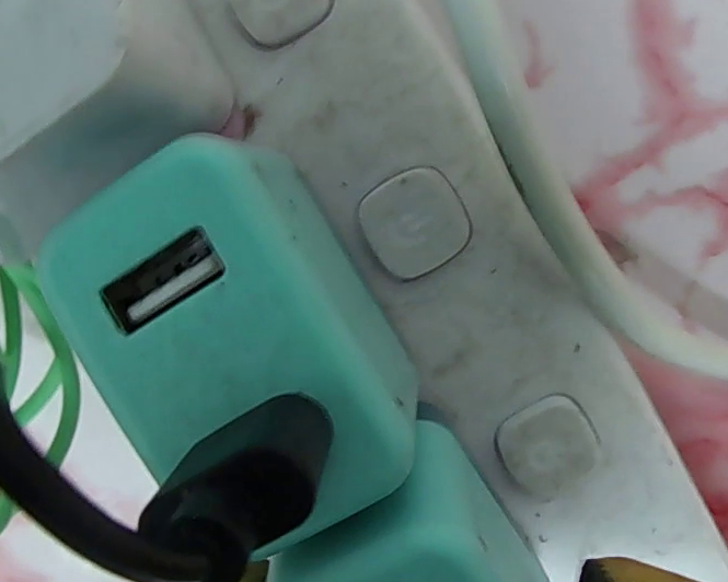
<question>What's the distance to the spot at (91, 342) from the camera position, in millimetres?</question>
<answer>Estimated at 69 millimeters.</answer>
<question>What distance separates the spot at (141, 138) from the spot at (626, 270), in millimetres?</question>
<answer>Around 99 millimeters.</answer>
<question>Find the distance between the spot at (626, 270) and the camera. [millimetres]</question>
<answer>I'd say 141 millimeters.</answer>
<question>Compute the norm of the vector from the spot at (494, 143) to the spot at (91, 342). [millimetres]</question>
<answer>Straight line: 68 millimeters.</answer>
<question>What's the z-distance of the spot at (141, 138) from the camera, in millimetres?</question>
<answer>Roughly 81 millimeters from the viewpoint.</answer>
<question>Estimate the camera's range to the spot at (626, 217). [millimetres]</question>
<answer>Depth: 140 millimeters.</answer>
